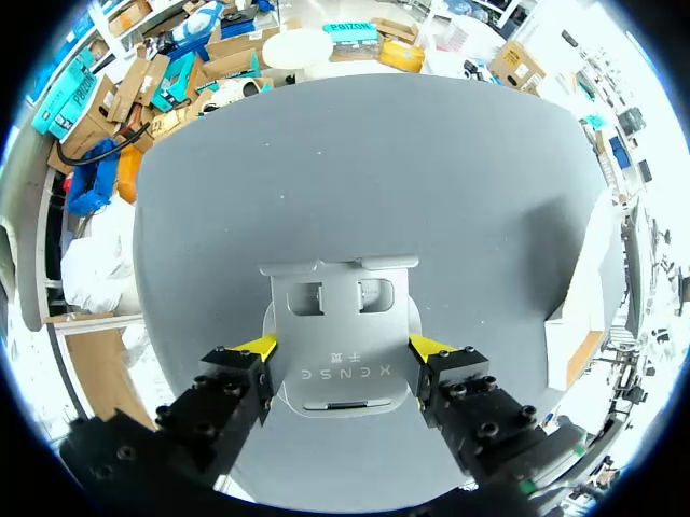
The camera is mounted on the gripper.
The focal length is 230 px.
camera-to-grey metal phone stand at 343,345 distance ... 3.6 inches
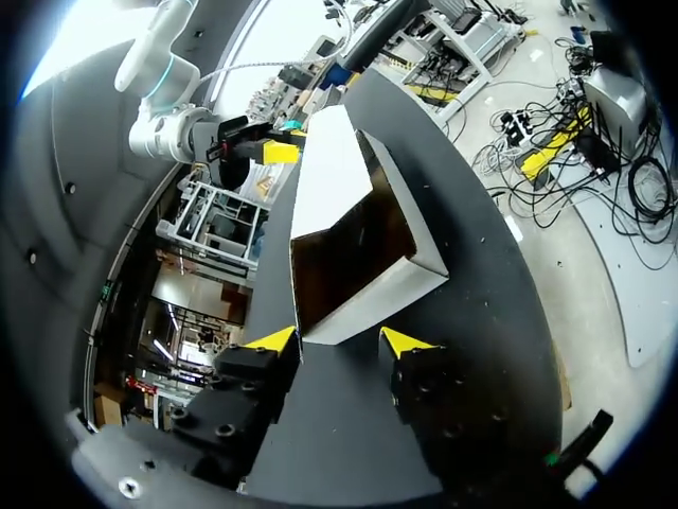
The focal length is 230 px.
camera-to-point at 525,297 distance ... 3.2 inches
